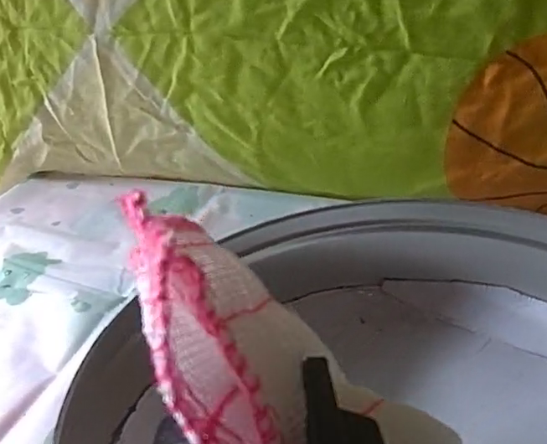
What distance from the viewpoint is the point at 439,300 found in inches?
10.52

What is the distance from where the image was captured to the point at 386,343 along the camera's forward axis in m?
0.249

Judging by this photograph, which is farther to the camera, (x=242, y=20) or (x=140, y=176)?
(x=140, y=176)

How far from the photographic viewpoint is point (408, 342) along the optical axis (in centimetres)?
24.9

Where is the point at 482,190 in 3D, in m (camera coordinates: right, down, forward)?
(0.143, -0.022, 0.332)

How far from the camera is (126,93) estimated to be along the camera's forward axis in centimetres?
36.4

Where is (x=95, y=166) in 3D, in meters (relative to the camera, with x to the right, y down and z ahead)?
(-0.156, -0.050, 0.428)

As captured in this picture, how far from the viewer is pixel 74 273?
320 mm

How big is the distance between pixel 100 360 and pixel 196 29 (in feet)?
0.755

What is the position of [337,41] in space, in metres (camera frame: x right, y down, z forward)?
(0.039, -0.111, 0.301)

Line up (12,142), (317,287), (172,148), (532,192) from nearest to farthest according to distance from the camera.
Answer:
(317,287) → (532,192) → (172,148) → (12,142)

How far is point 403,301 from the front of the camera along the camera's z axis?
27.0cm

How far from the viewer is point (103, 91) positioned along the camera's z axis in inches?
14.49

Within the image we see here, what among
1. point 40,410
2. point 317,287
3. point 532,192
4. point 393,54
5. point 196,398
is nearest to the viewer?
point 196,398

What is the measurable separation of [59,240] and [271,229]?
19.9cm

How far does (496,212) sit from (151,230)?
0.661 feet

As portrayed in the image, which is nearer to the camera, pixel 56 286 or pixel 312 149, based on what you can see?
pixel 56 286

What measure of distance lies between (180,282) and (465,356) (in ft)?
0.627

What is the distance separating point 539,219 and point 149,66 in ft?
0.893

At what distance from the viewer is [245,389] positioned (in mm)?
87

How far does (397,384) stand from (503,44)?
0.201 meters

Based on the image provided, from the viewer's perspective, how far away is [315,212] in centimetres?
25.0

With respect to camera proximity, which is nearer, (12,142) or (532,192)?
(532,192)
